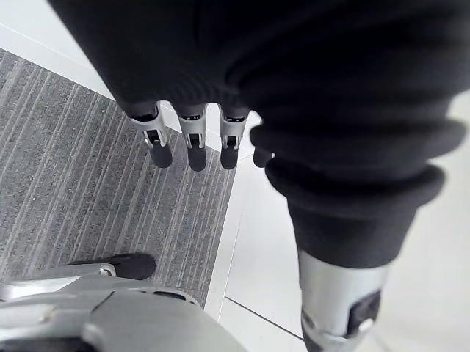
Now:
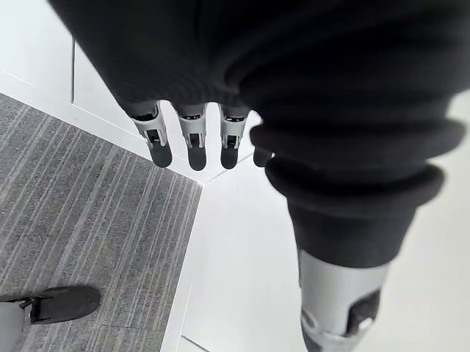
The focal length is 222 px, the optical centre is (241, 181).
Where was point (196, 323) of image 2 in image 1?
[239, 287]
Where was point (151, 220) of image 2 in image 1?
[193, 195]
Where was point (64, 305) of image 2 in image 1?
[129, 269]
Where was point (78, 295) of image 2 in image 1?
[139, 261]
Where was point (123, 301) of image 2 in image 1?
[173, 266]
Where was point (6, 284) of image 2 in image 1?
[80, 251]
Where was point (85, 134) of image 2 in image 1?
hidden
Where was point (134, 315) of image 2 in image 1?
[183, 278]
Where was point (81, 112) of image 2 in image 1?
hidden
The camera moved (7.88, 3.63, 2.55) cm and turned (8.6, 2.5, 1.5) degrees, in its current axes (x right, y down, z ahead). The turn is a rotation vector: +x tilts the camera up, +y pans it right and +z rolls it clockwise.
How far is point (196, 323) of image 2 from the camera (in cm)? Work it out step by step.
Match in image 1: (239, 287)
Lens distortion: small
With the camera's turn undone = (239, 287) rotated by (-8.6, -2.5, -1.5) degrees = (232, 332)
Shift in x = 232 - 196 = 36 px
Pixels from centre = 232 - 241 = -9 px
Depth = (focal length · move right - pixels from centre · move ahead) / shift = (222 · 7.88 - (-9) · 2.55) / 36 = (1749.36 - (-22.95)) / 36 = 1772.31 / 36 = 49.2 cm
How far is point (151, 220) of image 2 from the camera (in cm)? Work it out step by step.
Match in image 1: (193, 195)
Lens distortion: small
With the camera's turn undone = (193, 195) rotated by (-8.6, -2.5, -1.5) degrees = (182, 231)
Shift in x = 182 - 151 = 31 px
Pixels from centre = 182 - 241 = -59 px
Depth = (focal length · move right - pixels from centre · move ahead) / shift = (222 · 7.88 - (-59) · 2.55) / 31 = (1749.36 - (-150.45)) / 31 = 1899.81 / 31 = 61.3 cm
